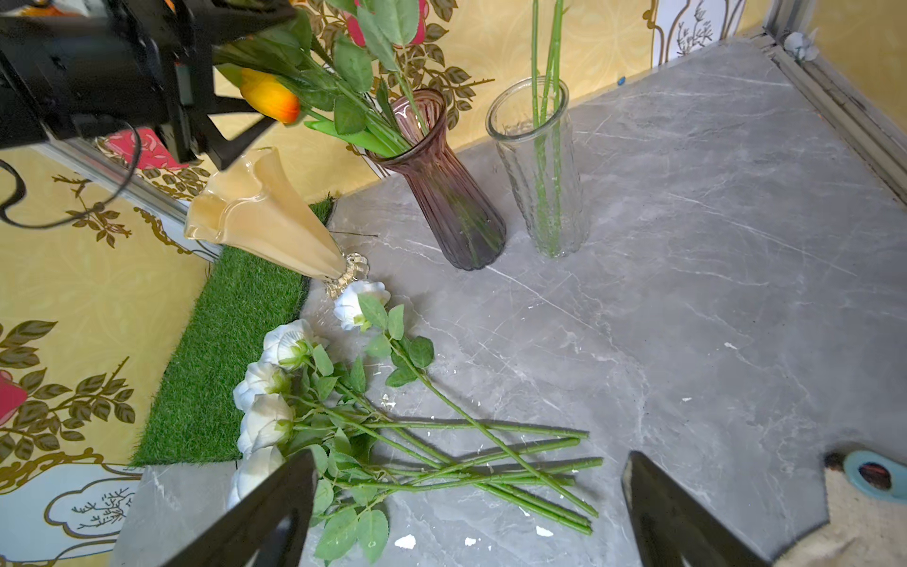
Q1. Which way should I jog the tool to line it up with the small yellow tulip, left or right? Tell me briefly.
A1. Left, as far as I can tell.

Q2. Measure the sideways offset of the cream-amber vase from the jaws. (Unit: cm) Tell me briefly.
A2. Should be 25.1 centimetres left.

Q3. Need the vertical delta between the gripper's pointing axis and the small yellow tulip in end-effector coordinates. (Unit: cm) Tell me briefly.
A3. Shift 9.8 centimetres up to line up.

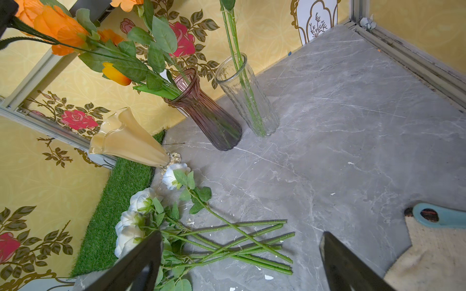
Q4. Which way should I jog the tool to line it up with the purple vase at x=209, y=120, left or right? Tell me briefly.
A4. Left, as far as I can tell.

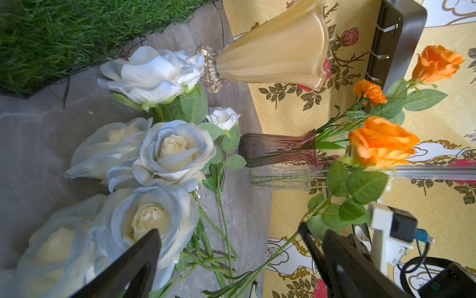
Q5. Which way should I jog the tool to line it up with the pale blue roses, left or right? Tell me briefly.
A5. Left, as far as I can tell.

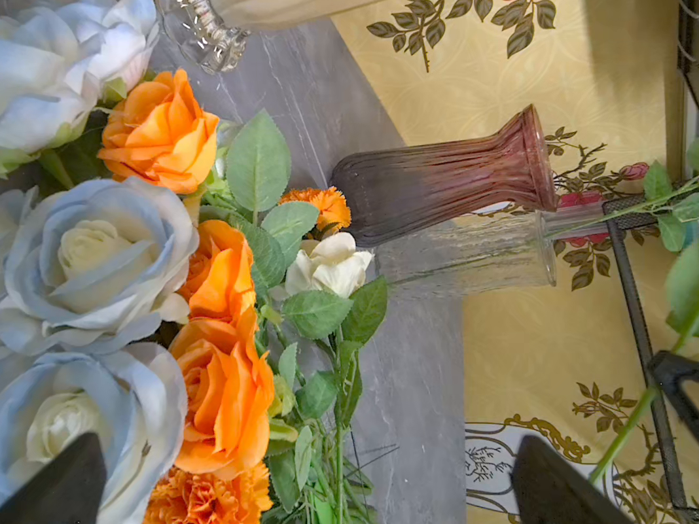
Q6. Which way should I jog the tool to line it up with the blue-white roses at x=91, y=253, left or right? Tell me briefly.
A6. Left, as far as I can tell.

